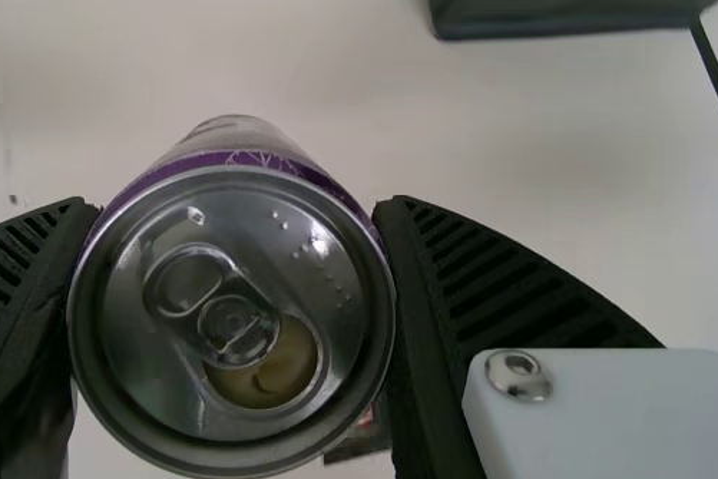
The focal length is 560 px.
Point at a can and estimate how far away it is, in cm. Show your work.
Position in the image: (231, 321)
Opposite edges: (112, 434), (351, 195)
Size in the image = √((351 − 112)² + (434 − 195)²) = 338 px
Real size ≈ 5.8 cm
Distance = focal length × real size / size in the image = 560 × 5.8 / 338 = 9.6 cm
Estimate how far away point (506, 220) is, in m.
0.454
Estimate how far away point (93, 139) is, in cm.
40.9
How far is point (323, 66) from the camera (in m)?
0.462
